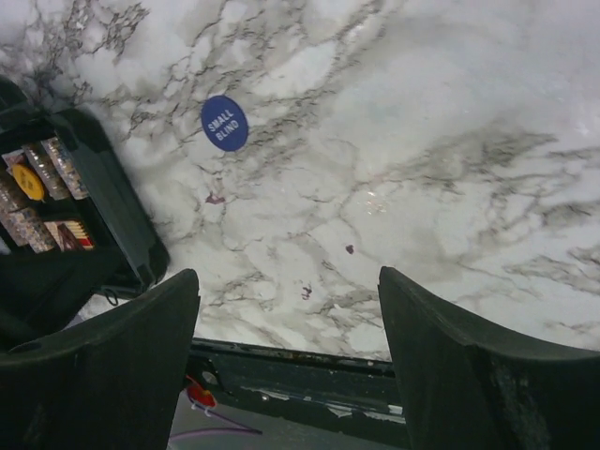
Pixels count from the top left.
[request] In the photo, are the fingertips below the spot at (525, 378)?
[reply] no
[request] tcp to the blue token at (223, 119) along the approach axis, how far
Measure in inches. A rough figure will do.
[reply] 7
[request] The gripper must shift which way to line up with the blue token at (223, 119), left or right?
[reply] left
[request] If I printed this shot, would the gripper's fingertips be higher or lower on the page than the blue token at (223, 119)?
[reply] lower
